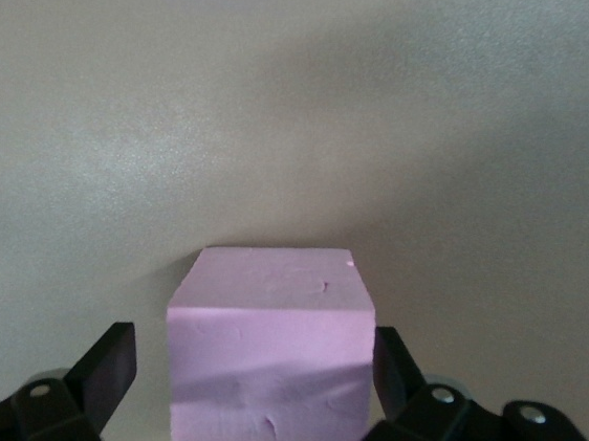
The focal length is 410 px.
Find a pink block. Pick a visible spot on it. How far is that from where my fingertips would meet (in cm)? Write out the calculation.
Where the fingertips would meet: pixel (255, 347), depth ≈ 16.4 cm
Pink block: pixel (271, 326), depth ≈ 12.4 cm
Ahead = object depth - fingertip depth = 12.4 - 16.4 = -4.0 cm
Right of the fingertips ≈ 0.8 cm
Down from the fingertips ≈ -2.2 cm
Total distance = sqrt(ahead^2 + right^2 + down^2) = sqrt((-4.0)^2 + 0.8^2 + (-2.2)^2) = 4.6 cm
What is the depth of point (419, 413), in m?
0.10
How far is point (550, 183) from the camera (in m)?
0.17
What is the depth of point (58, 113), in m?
0.17
